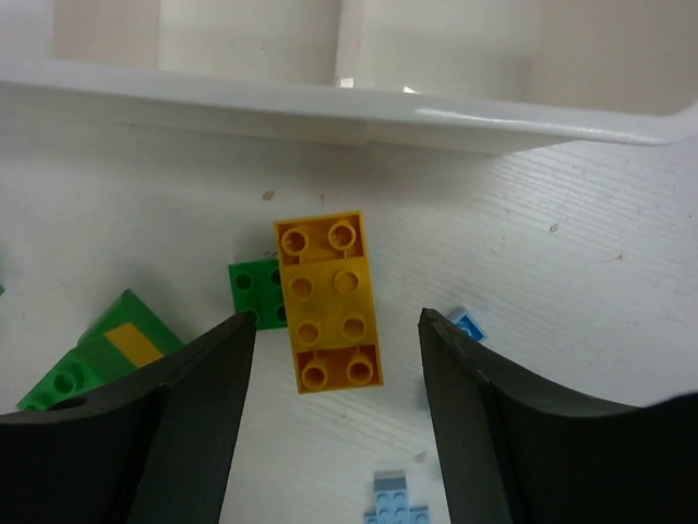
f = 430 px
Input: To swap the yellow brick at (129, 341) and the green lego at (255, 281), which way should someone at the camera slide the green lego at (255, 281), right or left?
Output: Left.
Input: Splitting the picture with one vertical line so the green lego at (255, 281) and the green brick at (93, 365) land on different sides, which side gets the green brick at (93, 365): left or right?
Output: Left.
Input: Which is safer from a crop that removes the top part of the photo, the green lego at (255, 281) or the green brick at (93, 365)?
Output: The green brick.
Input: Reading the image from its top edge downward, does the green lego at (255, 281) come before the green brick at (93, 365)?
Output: Yes.
